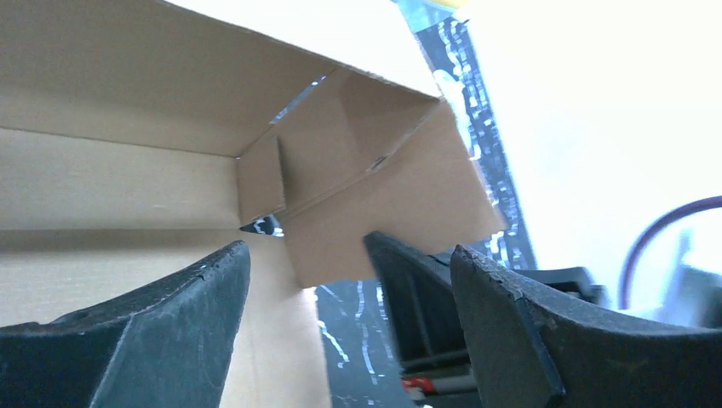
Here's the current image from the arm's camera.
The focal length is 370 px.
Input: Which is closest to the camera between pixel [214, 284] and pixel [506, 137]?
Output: pixel [214, 284]
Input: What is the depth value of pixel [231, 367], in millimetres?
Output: 250
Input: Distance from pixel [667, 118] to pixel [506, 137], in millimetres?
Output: 244
